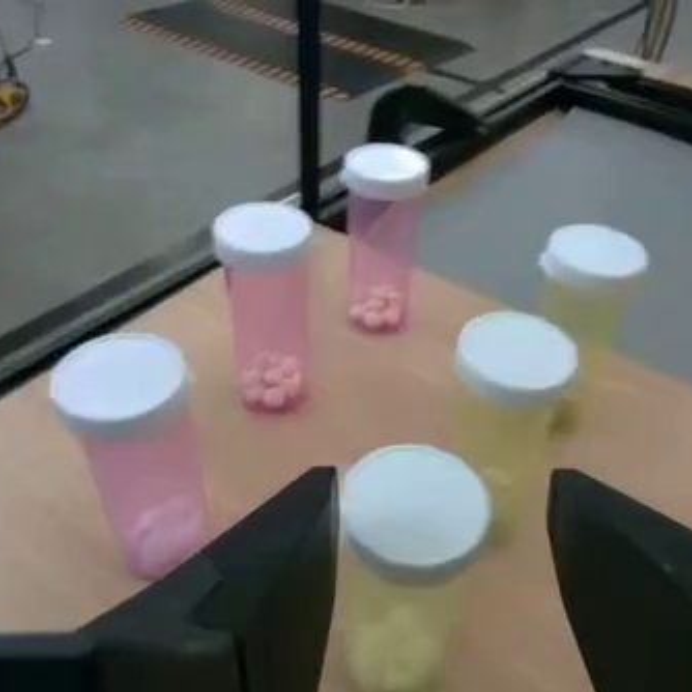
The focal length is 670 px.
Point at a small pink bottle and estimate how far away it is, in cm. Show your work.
Position in the image: (386, 168)
Endpoints: (363, 329), (389, 145)
Apparent span = √((389 − 363)² + (329 − 145)²) = 186 px
True span ≈ 5.6 cm
Depth = focal length × true span ÷ apparent span = 670 × 5.6 ÷ 186 = 20.2 cm
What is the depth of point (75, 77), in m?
2.576
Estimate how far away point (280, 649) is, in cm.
7.1
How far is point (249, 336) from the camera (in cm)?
18.2
